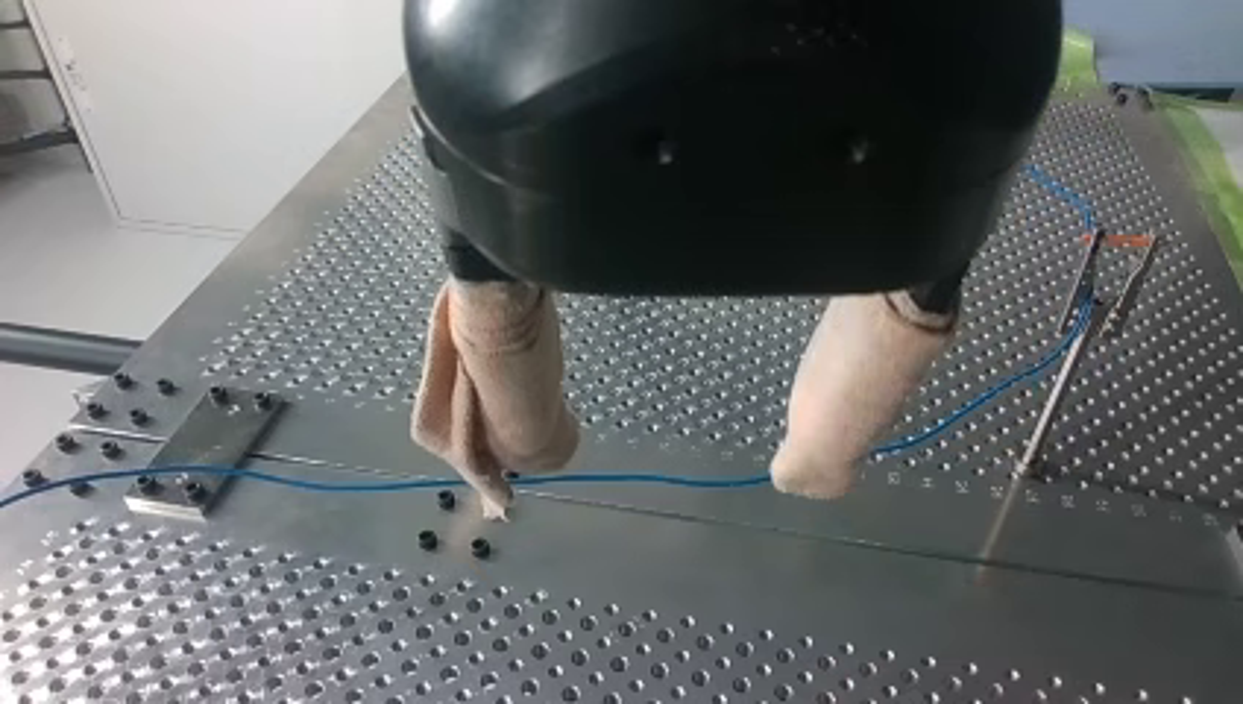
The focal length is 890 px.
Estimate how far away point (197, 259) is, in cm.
189.2
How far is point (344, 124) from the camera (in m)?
1.715
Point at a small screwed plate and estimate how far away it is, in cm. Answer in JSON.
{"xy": [206, 453], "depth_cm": 53.9}
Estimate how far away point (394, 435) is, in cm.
55.8
